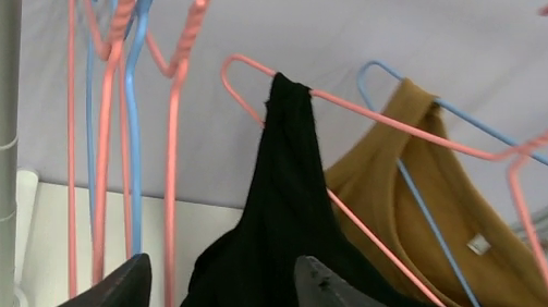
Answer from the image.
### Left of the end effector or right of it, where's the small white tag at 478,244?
Right.

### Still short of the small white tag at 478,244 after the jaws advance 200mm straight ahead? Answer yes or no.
No

